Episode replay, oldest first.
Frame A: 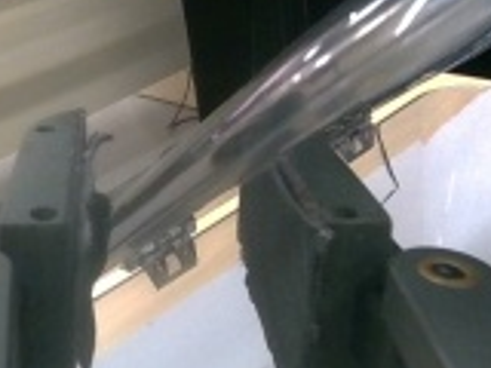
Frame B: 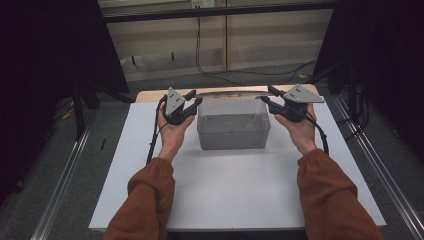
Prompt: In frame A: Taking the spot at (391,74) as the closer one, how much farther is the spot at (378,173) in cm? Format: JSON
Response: {"value_cm": 20.5}

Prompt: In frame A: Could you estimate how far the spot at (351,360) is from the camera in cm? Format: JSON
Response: {"value_cm": 9.0}

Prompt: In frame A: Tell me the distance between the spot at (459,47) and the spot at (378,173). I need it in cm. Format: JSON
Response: {"value_cm": 20.7}

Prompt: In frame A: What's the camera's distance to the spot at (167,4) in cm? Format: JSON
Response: {"value_cm": 170.7}

